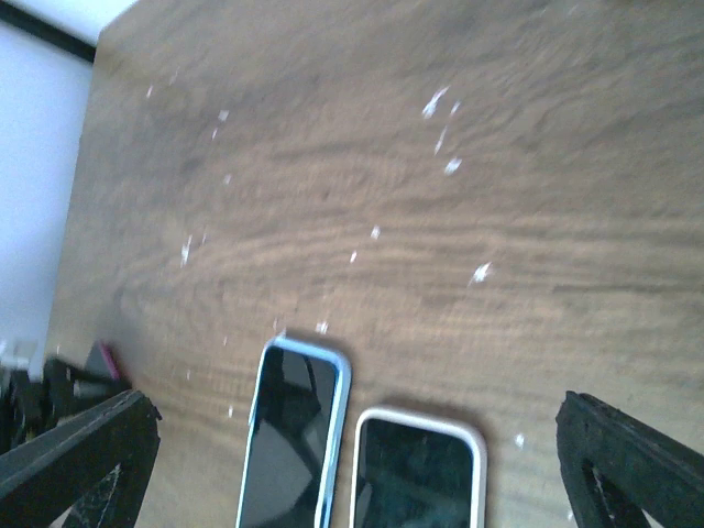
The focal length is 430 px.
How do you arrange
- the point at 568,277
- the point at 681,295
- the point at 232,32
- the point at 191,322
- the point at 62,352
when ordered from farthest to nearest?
1. the point at 62,352
2. the point at 232,32
3. the point at 191,322
4. the point at 568,277
5. the point at 681,295

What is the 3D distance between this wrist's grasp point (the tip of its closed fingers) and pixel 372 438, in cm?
16.3

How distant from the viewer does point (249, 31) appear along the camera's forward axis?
0.411m

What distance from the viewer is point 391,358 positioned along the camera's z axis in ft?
0.848

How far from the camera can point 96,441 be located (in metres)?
0.073

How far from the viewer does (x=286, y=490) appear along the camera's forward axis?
277 millimetres

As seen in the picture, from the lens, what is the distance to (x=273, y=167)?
35.5 centimetres

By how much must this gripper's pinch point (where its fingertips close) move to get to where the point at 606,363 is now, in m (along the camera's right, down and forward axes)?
(0.113, 0.010, 0.094)

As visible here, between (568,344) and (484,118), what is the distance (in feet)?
0.432

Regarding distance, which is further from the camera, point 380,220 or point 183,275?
point 183,275

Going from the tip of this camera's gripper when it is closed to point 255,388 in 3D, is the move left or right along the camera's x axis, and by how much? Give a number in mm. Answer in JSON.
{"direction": "left", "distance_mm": 69}

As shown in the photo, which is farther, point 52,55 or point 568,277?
point 52,55

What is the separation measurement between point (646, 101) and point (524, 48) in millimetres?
72

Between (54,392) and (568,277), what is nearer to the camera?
(568,277)

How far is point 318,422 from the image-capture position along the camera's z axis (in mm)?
269

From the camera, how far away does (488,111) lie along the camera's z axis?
0.243 m

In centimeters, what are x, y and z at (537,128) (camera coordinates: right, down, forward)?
(9.9, -7.1, 22.4)

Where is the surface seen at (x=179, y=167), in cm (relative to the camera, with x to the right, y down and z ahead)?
(-18.0, -10.2, 45.3)

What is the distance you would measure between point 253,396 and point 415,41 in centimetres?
28.0

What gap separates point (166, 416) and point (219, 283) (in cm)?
13.9

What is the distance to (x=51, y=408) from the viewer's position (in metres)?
0.369

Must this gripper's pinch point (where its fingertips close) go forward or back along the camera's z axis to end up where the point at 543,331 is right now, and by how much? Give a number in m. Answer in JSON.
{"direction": "forward", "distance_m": 0.112}

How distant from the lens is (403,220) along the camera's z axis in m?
0.268

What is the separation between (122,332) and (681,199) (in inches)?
19.90

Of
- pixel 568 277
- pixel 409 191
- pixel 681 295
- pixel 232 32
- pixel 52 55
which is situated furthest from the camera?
pixel 52 55

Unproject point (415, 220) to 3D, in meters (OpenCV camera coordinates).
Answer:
(0.040, -0.026, 0.262)

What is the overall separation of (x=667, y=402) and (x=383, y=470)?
0.140m
